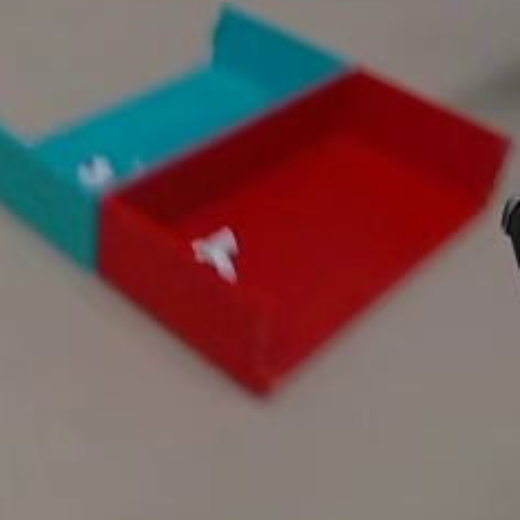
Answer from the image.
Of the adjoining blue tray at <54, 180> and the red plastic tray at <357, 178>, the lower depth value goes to the adjoining blue tray.
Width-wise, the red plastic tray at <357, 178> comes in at 7 centimetres.
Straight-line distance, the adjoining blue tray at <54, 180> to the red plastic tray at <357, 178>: 13 centimetres.
